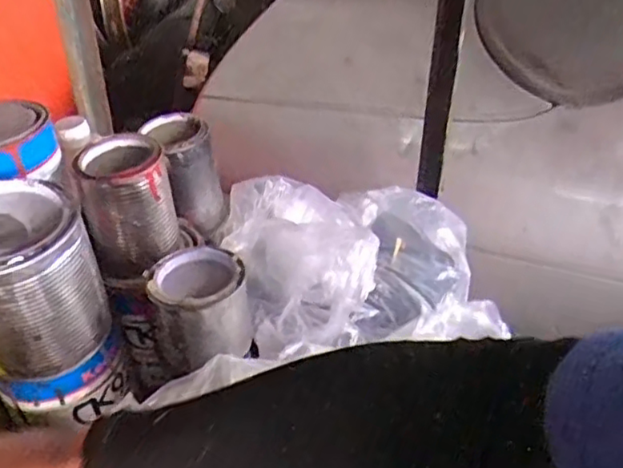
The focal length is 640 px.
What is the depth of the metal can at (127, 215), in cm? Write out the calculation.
Endpoints: (109, 135), (140, 276)
Actual size ≈ 12.6 cm
Apparent size = √((140 - 109)² + (276 - 135)²) = 144 px
Distance = focal length · actual size / apparent size = 640 · 12.6 / 144 = 56.0 cm
